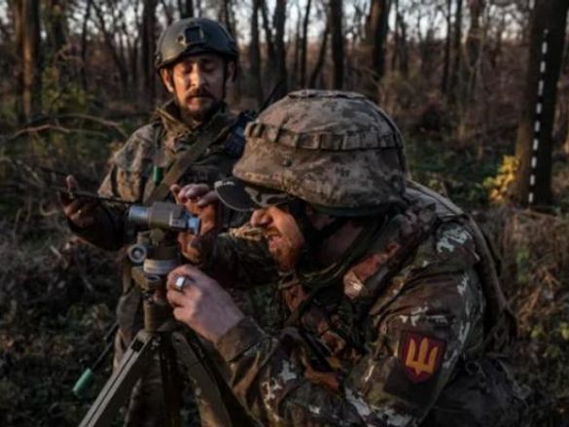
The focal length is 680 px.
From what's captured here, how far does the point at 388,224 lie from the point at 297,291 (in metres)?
0.46

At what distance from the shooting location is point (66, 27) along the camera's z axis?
12.6 meters

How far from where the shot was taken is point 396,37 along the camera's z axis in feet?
82.1

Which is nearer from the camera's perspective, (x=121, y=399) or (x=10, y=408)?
(x=121, y=399)

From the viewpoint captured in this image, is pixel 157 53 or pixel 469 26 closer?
pixel 157 53

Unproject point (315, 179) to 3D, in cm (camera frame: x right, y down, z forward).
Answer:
(8, -9, 184)

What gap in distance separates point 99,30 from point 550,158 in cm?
1855

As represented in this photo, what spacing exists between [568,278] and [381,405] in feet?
14.4

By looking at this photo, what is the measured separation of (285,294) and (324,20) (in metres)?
19.2

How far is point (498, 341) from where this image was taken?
2.09m

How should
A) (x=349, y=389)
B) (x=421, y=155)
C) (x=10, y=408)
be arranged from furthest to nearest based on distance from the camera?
1. (x=421, y=155)
2. (x=10, y=408)
3. (x=349, y=389)

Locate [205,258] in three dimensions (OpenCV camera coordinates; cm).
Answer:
(-27, 15, 232)

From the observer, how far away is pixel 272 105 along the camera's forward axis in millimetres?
2071

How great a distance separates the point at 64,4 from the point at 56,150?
17.6 feet

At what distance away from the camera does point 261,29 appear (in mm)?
21428

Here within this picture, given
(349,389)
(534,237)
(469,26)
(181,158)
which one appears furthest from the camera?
(469,26)

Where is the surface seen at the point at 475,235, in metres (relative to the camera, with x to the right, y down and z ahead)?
(0.53, 0.06, 1.93)

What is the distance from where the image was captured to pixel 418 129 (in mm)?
15011

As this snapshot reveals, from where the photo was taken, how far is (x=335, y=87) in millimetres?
12496

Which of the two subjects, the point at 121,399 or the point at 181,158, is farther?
the point at 181,158

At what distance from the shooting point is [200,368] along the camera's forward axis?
7.03 feet

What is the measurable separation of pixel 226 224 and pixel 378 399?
4.35ft

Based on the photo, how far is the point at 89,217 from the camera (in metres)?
2.75
